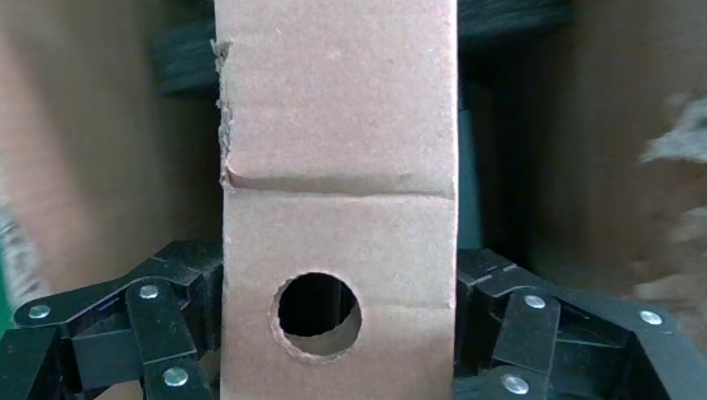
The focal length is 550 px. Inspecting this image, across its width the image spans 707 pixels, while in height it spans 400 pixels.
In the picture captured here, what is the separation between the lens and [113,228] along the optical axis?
31.3cm

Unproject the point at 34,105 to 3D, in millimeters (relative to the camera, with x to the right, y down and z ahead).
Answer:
(-160, -48, 260)

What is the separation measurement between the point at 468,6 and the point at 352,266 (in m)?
0.260

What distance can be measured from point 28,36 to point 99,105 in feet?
0.197

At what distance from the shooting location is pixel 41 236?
254 millimetres

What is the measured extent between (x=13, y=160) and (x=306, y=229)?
18.6 cm

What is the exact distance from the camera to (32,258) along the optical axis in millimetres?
246

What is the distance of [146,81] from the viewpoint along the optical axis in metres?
0.364

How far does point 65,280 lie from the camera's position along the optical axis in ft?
0.877

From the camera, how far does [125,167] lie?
0.334 meters

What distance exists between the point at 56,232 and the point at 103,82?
103 mm

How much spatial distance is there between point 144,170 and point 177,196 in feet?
0.145

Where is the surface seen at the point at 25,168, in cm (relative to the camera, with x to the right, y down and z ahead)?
(-15.9, -1.5, 24.9)

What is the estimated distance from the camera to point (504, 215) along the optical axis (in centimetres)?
54.8

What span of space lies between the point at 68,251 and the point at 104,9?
0.506 feet

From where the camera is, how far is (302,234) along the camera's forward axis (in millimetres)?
135

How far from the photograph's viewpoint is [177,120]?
0.403 metres

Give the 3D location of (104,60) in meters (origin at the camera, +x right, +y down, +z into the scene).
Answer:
(-0.152, -0.085, 0.321)
